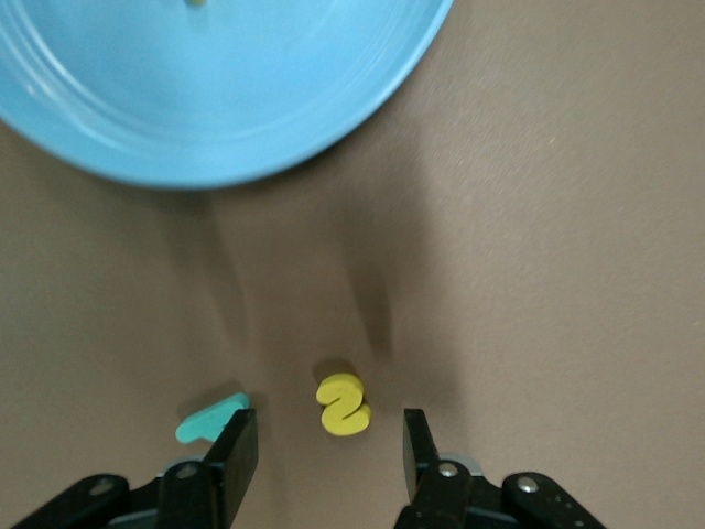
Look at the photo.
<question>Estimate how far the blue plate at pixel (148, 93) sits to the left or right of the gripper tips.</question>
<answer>Lining my fingers up with the blue plate at pixel (148, 93) takes a sideways move of 2.8 in to the left.</answer>
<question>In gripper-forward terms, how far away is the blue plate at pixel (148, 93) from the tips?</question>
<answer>Along where the gripper points, the separation between its tips and the blue plate at pixel (148, 93) is 0.4 in.</answer>
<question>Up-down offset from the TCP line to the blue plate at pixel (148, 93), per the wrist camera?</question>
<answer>On the wrist cam picture, the blue plate at pixel (148, 93) is away from where the fingers aim, vertically, by 5.1 in up.</answer>
